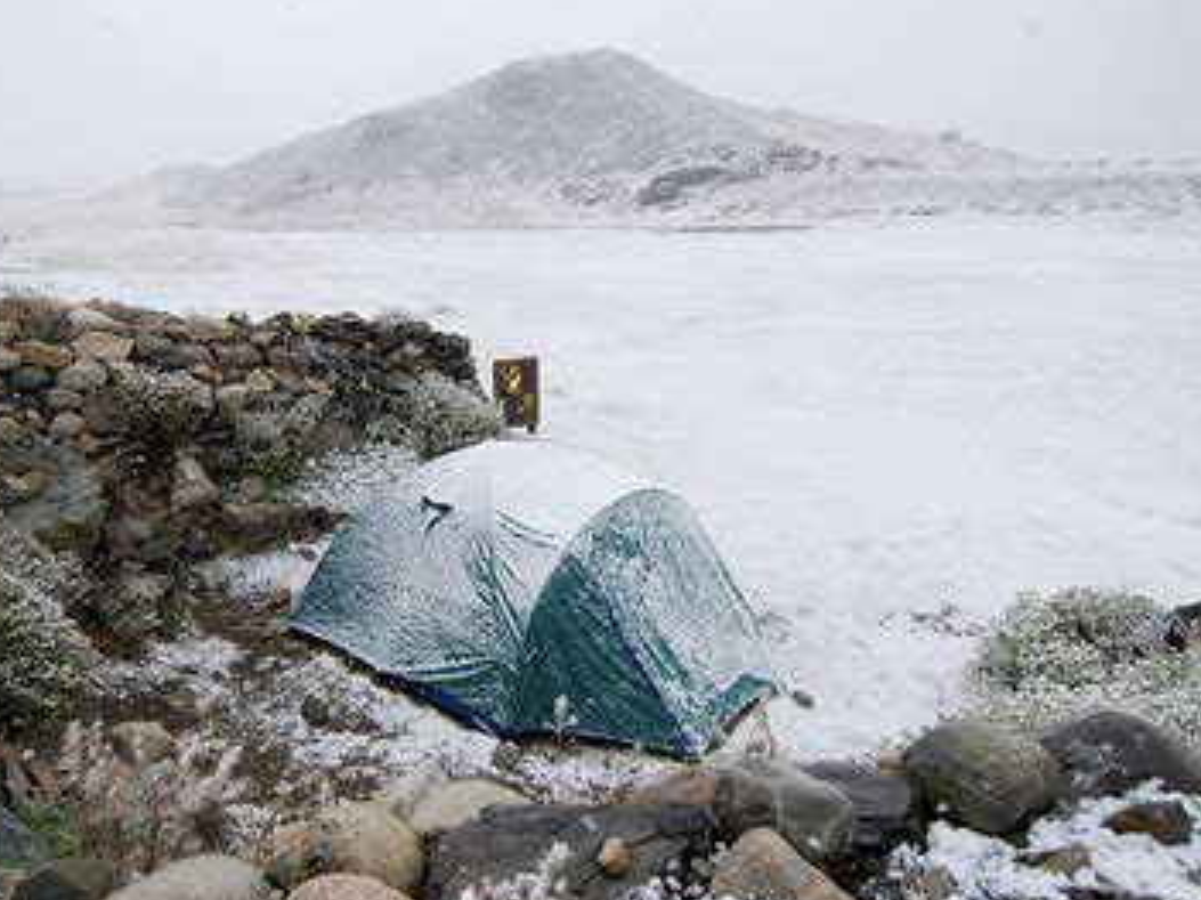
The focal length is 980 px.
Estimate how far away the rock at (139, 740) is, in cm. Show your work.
Edge pixels: (107, 741), (175, 741)
Actual size ~ 36.5 cm
Apparent size = 175 - 107 = 68 px
Depth = focal length * actual size / apparent size = 980 * 36.5 / 68 = 526.0 cm
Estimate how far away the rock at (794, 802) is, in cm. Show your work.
Edge pixels: (715, 783), (856, 829)
Actual size ~ 42.8 cm
Apparent size = sqrt((856 - 715)**2 + (829 - 783)**2) = 148 px
Depth = focal length * actual size / apparent size = 980 * 42.8 / 148 = 283.4 cm
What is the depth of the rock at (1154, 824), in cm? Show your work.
Edge pixels: (1103, 821), (1192, 821)
Actual size ~ 26.1 cm
Apparent size = 1192 - 1103 = 89 px
Depth = focal length * actual size / apparent size = 980 * 26.1 / 89 = 287.4 cm
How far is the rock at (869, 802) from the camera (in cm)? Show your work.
Edge pixels: (825, 760), (882, 847)
Actual size ~ 32.2 cm
Apparent size = sqrt((882 - 825)**2 + (847 - 760)**2) = 104 px
Depth = focal length * actual size / apparent size = 980 * 32.2 / 104 = 303.4 cm
